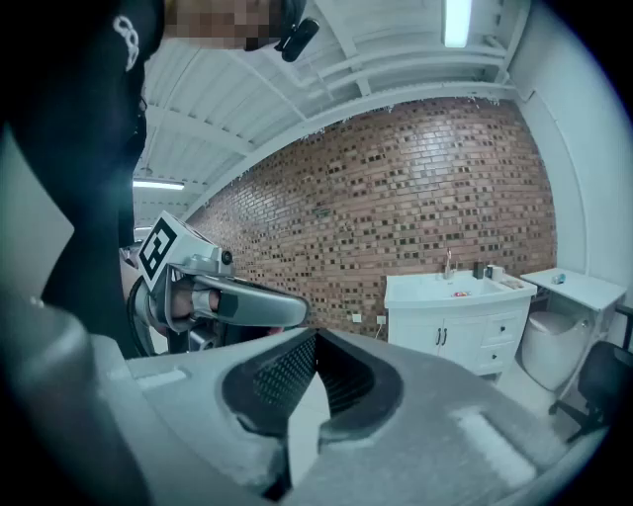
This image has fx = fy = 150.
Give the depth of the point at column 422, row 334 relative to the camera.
Approximately 75.1 centimetres.
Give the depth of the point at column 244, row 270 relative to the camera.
Approximately 222.9 centimetres.
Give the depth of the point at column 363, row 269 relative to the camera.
Approximately 136.9 centimetres.
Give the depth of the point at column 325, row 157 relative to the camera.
Approximately 142.8 centimetres.
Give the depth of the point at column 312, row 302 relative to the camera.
Approximately 168.6 centimetres.
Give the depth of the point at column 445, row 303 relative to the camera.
Approximately 65.6 centimetres.
